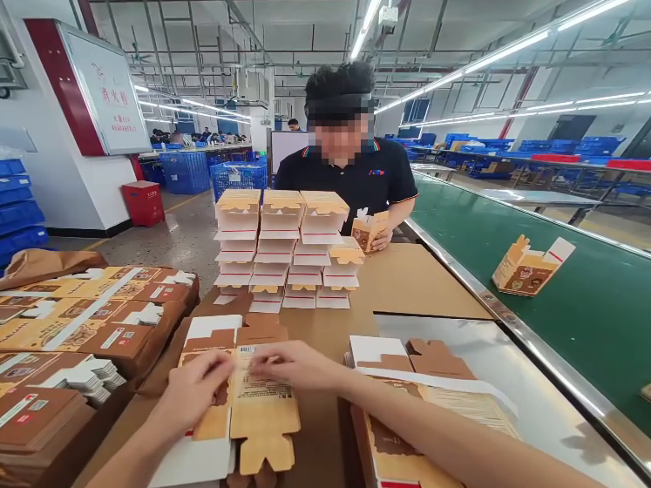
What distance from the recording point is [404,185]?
1.068 metres

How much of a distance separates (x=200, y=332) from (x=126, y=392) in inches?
5.74

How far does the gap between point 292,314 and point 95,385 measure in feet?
1.091

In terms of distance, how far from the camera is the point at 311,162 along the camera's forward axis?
0.964 meters

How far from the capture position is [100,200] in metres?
2.107

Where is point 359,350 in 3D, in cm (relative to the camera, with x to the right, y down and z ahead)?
(4.4, 18.7, 35.6)

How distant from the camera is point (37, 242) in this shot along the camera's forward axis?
1792 millimetres

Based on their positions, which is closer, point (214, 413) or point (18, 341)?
point (214, 413)

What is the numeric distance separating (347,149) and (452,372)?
787 mm

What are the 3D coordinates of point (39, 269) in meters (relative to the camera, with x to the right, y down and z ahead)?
(-0.617, 0.071, 0.503)

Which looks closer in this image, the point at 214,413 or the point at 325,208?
the point at 214,413

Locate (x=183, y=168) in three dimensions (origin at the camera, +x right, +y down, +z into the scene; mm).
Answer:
(-2055, -1419, 3747)

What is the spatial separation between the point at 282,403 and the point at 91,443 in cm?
26.6

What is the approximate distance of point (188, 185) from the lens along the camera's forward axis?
3.732 metres

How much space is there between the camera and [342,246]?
591mm

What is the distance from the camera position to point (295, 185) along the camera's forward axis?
980 mm

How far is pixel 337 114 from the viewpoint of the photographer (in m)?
0.821

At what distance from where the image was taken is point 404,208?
1.033 m

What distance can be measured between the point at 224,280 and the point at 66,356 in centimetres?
28.5

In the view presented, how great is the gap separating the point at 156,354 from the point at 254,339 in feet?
0.585
